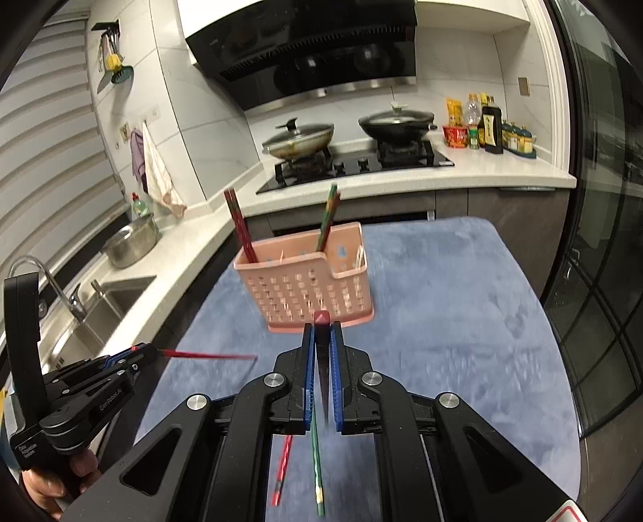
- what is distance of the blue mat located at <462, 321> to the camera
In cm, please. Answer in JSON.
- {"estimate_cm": 34.5}
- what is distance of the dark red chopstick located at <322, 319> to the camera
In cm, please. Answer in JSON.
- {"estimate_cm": 12.3}
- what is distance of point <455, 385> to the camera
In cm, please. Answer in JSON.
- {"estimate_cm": 27.0}
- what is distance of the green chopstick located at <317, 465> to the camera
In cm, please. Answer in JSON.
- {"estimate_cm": 23.3}
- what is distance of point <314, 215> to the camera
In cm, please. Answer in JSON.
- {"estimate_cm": 85.5}
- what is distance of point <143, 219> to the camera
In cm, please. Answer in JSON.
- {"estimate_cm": 84.2}
